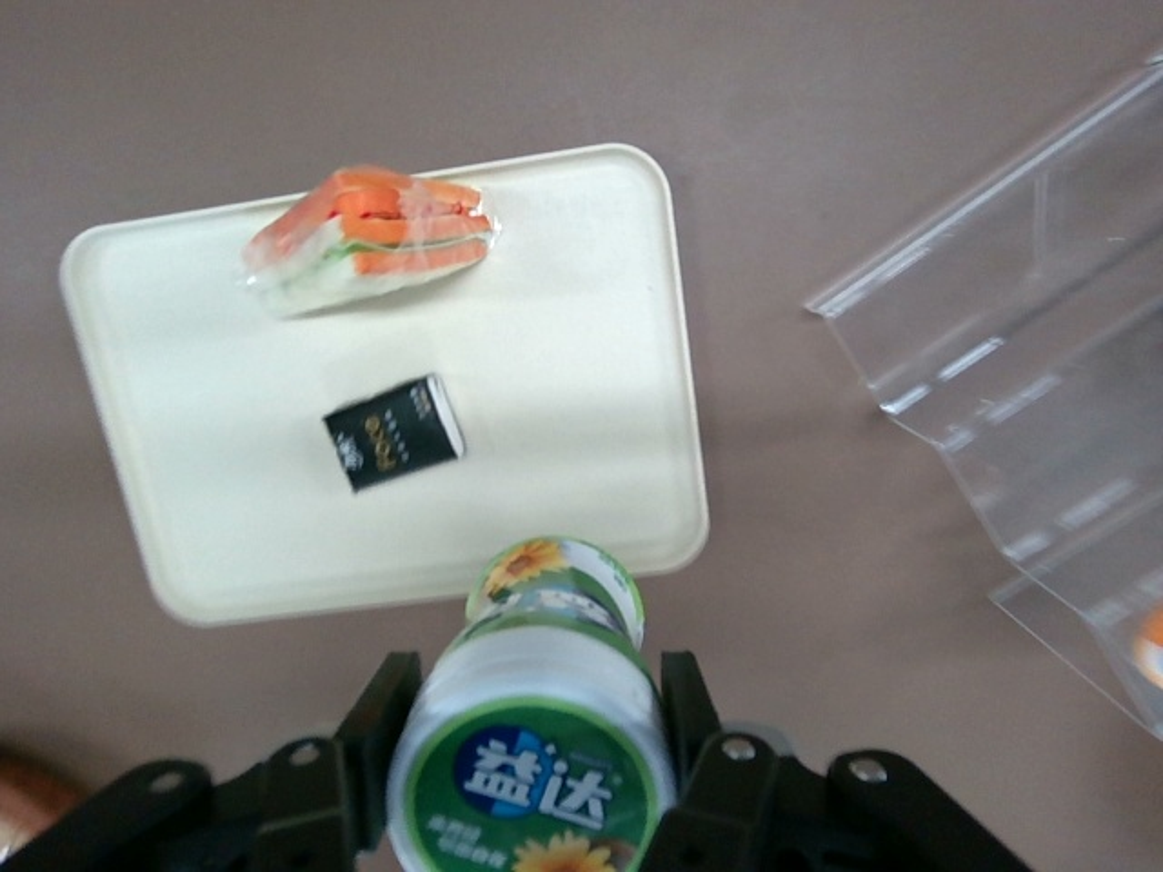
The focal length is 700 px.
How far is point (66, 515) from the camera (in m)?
0.477
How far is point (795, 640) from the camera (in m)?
0.478
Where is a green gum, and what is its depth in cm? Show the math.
Pixel: (536, 729)
Endpoints: (415, 704), (658, 704)
Apparent span = 658 − 415 = 243 px
True span ≈ 4.5 cm
Depth = focal length × true span ÷ apparent span = 700 × 4.5 ÷ 243 = 13.0 cm
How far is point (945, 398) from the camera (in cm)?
43.8
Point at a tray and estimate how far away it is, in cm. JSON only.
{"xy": [220, 527], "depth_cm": 47.5}
